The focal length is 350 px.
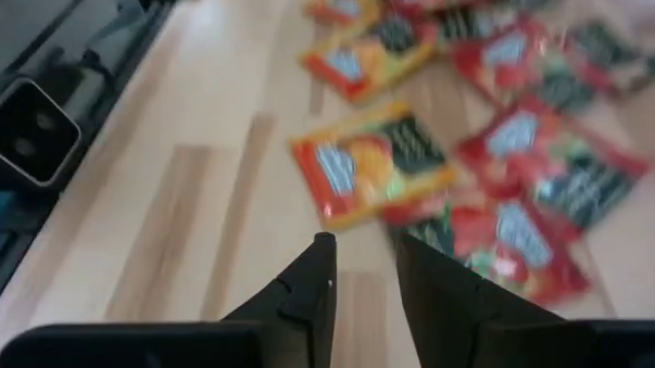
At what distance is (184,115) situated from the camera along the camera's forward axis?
0.23m

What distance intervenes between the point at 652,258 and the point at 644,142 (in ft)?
0.25

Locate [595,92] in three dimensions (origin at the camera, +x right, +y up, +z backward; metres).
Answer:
(0.163, 0.056, -0.210)

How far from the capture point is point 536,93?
0.692 ft

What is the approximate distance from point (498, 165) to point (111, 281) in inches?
7.83

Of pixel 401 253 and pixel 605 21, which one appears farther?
pixel 605 21

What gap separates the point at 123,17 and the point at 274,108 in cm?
18.4

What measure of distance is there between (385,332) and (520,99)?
0.530ft

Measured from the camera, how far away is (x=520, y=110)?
205 mm

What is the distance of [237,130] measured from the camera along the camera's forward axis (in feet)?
0.70

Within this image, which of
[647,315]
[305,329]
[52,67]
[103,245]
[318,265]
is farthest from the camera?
[52,67]

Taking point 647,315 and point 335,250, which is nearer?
point 335,250

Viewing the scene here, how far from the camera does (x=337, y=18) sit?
0.27 metres

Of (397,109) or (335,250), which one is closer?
(335,250)

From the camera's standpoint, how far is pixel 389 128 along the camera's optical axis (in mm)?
205

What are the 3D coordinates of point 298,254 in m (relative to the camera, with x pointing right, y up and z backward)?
(-0.014, -0.033, -0.164)

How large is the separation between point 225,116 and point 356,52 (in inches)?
3.90

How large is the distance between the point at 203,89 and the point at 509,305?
0.23 metres

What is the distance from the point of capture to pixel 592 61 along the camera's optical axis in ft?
0.74

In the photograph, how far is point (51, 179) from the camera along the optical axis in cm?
18.5

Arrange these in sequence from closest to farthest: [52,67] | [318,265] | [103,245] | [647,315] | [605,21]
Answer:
1. [318,265]
2. [647,315]
3. [103,245]
4. [52,67]
5. [605,21]

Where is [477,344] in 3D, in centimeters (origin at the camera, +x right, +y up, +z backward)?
(2.5, -2.7, -5.8)

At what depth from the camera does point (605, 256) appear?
15.1 centimetres
